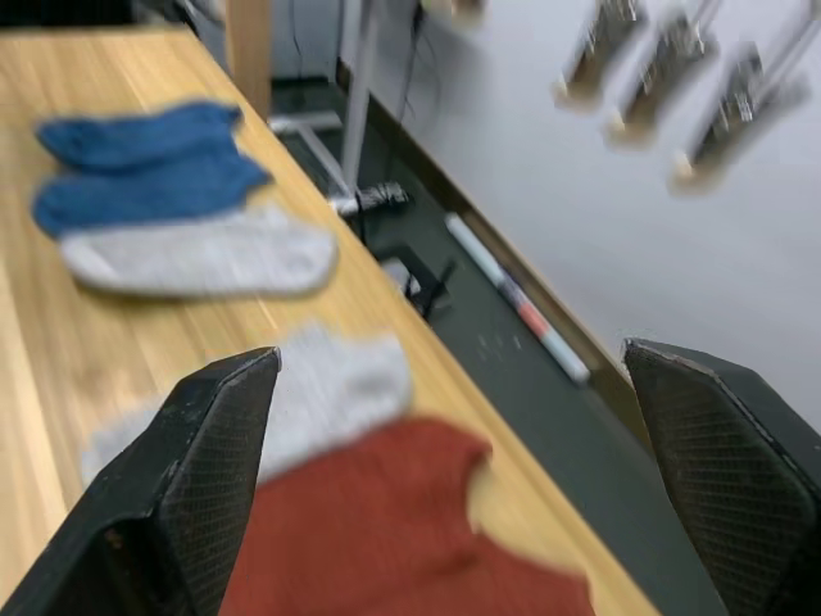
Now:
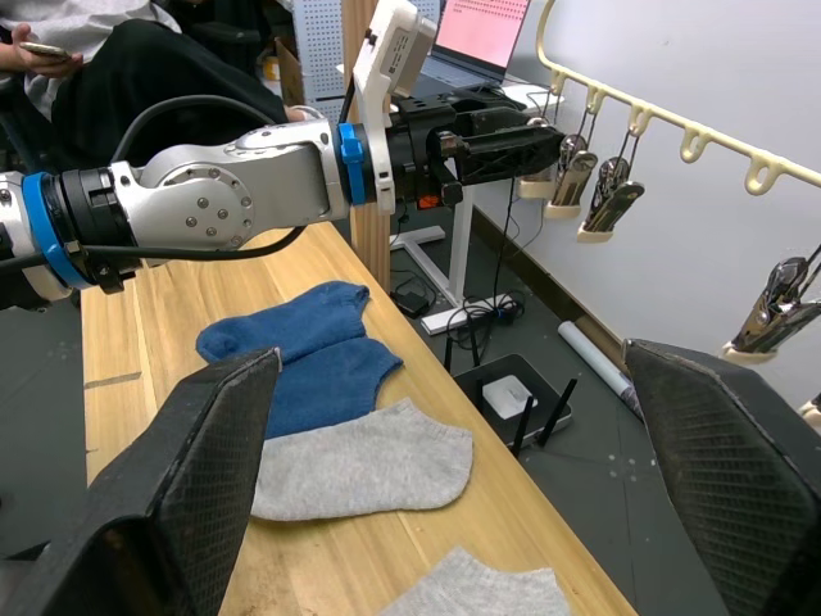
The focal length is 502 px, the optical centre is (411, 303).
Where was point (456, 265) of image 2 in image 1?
[349, 150]
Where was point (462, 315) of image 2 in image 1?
[353, 204]
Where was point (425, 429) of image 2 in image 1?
[289, 231]
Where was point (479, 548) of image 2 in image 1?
[333, 327]
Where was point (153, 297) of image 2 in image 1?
out of view
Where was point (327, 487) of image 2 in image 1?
[183, 268]
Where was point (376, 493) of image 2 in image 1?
[234, 277]
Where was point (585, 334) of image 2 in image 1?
[470, 228]
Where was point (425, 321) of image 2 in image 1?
hidden
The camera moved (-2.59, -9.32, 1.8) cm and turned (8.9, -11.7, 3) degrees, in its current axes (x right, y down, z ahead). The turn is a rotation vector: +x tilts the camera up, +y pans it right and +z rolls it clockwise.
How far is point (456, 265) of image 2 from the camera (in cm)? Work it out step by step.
In image 1: (349, 150)
Lens distortion: small
Corrected for the turn = (349, 150) rotated by (-8.9, 11.7, -3) degrees = (447, 233)
Parallax in y = 233 - 265 = -32 px
Pixels from centre = 233 - 303 = -70 px
Depth = (focal length * move down - pixels from centre * move ahead) / parallax = (502 * (-9.32) - (-70) * 1.8) / (-32) = (-4678.64 - (-126)) / (-32) = -4552.64 / (-32) = 142.3 cm
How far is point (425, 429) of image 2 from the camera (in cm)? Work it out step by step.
In image 1: (289, 231)
Lens distortion: small
Corrected for the turn = (289, 231) rotated by (-8.9, 11.7, -3) degrees = (393, 314)
Parallax in y = 314 - 429 = -115 px
Pixels from centre = 314 - 303 = 11 px
Depth = (focal length * move down - pixels from centre * move ahead) / parallax = (502 * (-9.32) - 11 * 1.8) / (-115) = (-4678.64 - 19.8) / (-115) = -4698.44 / (-115) = 40.9 cm
